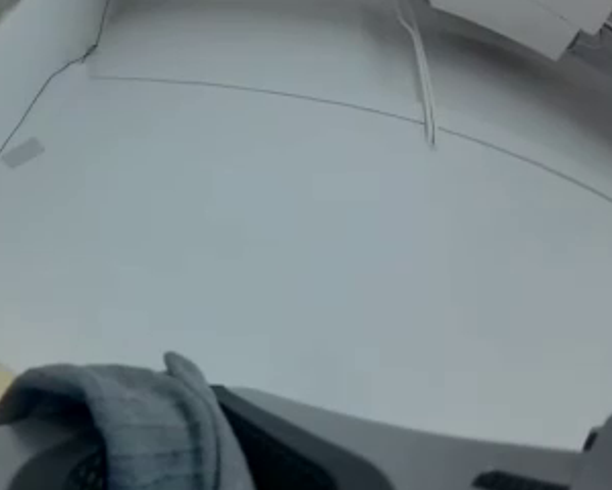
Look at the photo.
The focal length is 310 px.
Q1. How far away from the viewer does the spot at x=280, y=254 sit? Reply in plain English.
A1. The depth of the spot at x=280, y=254 is 97.1 cm.

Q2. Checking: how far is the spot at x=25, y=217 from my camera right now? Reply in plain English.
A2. The camera sees the spot at x=25, y=217 at a depth of 79.7 cm.

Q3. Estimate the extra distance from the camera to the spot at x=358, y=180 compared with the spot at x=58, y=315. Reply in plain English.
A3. In this image, the spot at x=358, y=180 is behind the spot at x=58, y=315 by roughly 38.5 cm.

